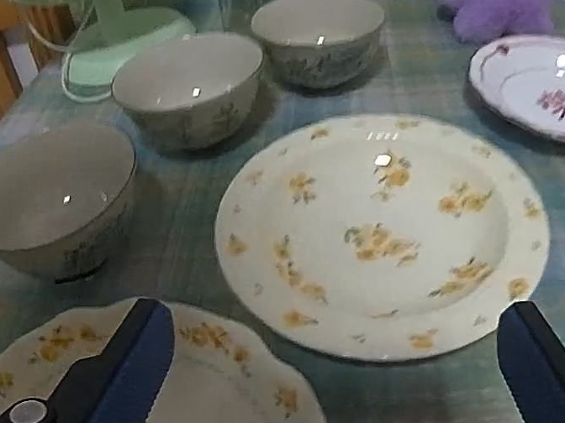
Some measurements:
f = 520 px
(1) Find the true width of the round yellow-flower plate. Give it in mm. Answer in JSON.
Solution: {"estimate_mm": 202}
